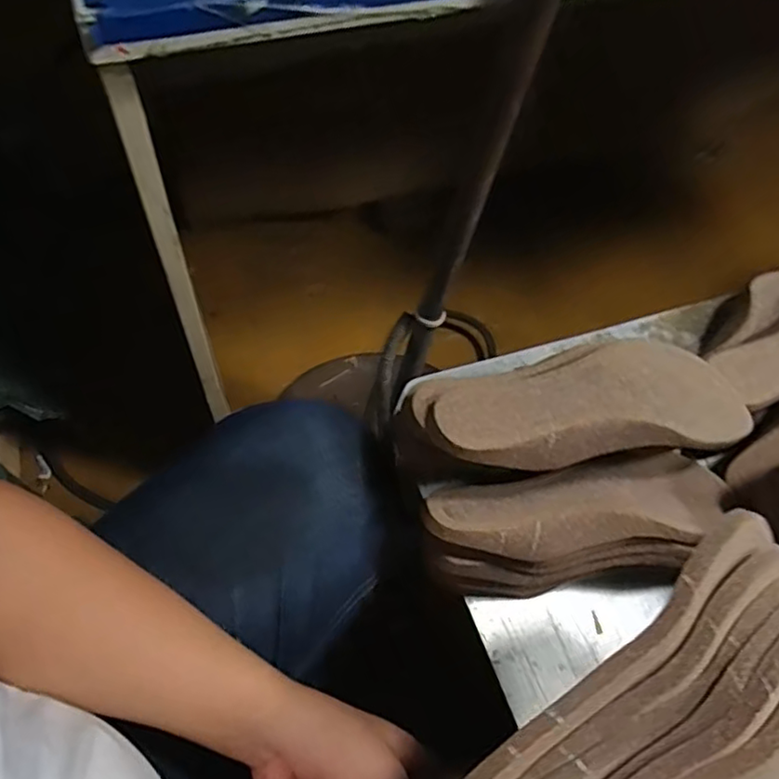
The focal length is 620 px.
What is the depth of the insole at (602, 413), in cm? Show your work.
Endpoints: (422, 426), (732, 386)
Physical span ≈ 21.6 cm
Span in the image = √((732 − 422)² + (426 − 386)²) = 313 px
Distance from the camera = focal length × physical span ÷ span in the image = 620 × 21.6 ÷ 313 = 42.8 cm
